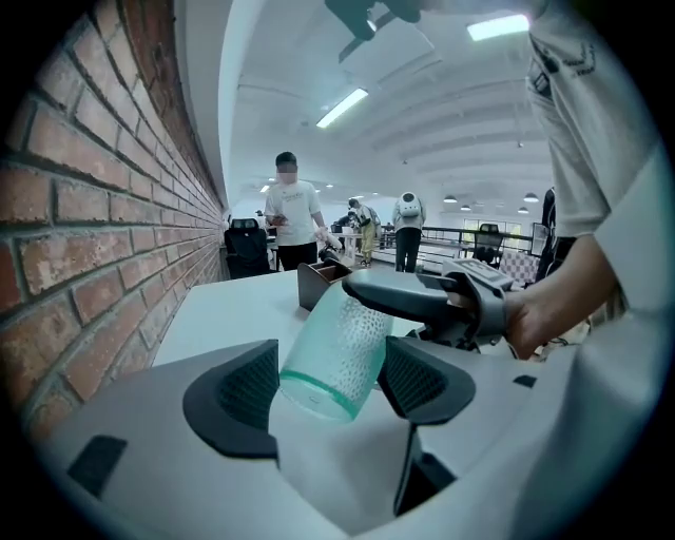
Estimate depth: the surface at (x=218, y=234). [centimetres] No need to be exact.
Roughly 172 centimetres

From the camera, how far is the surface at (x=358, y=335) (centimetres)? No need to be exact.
Roughly 10 centimetres

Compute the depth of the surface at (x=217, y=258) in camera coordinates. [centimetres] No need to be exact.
Roughly 142 centimetres

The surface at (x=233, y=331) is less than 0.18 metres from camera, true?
No

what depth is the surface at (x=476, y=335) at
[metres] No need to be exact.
Roughly 0.09 metres

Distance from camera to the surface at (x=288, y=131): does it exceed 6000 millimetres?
No

